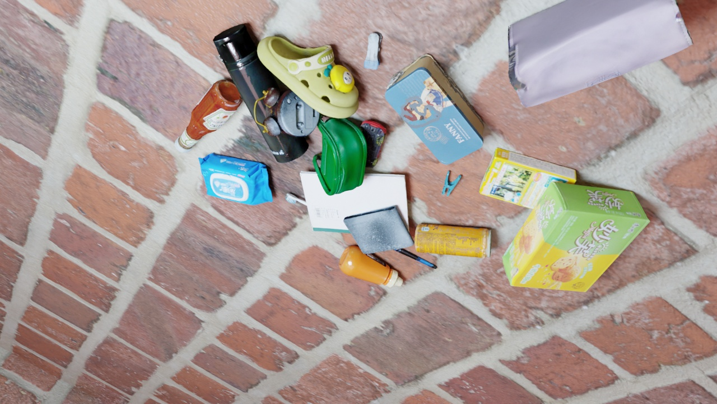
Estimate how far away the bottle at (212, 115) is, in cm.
98.3
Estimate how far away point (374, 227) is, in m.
1.021
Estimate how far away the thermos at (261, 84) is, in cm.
91.3
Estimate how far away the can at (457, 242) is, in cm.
101.1
